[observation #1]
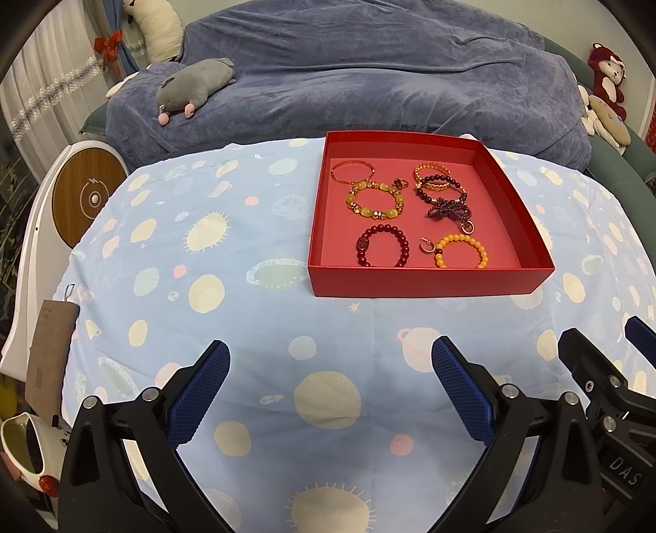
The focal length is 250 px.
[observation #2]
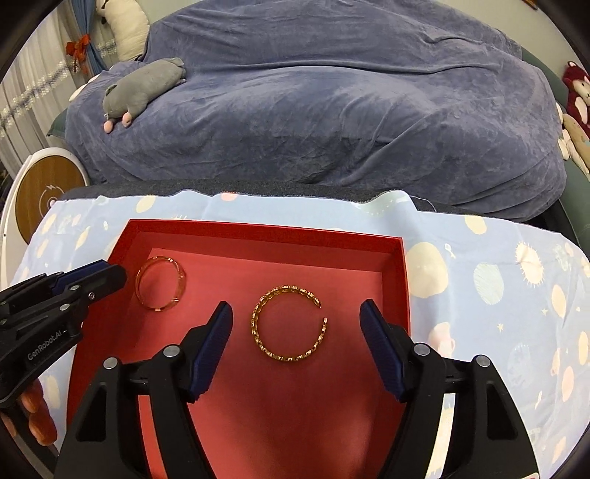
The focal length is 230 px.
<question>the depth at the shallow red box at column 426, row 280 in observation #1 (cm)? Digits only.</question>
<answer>19.9</answer>
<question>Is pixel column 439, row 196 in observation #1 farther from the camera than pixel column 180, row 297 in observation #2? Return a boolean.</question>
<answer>True</answer>
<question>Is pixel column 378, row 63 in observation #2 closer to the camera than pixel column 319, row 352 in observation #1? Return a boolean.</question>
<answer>False</answer>
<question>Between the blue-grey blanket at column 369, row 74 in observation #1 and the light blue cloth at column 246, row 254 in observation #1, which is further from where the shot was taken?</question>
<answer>blue-grey blanket</answer>
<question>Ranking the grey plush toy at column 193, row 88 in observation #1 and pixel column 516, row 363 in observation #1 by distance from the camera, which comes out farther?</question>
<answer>grey plush toy at column 193, row 88 in observation #1</answer>
